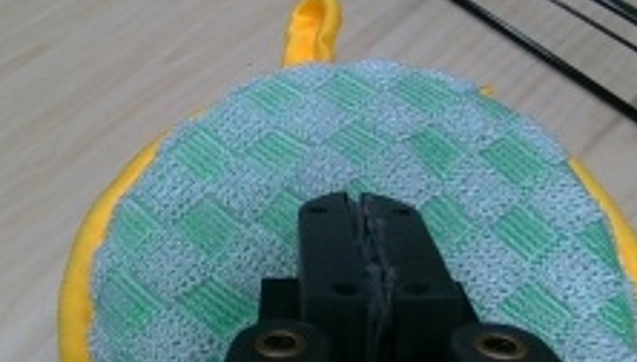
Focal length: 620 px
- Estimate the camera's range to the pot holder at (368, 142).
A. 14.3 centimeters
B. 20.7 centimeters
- A. 14.3 centimeters
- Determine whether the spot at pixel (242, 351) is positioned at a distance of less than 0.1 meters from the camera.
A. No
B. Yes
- B. Yes
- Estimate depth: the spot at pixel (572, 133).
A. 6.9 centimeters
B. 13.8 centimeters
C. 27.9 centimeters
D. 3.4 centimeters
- C. 27.9 centimeters
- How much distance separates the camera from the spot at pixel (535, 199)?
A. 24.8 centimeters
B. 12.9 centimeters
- B. 12.9 centimeters
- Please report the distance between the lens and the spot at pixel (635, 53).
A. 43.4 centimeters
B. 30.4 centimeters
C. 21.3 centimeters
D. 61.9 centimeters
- B. 30.4 centimeters
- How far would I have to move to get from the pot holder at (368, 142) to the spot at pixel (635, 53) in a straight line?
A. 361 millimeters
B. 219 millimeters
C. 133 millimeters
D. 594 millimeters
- B. 219 millimeters
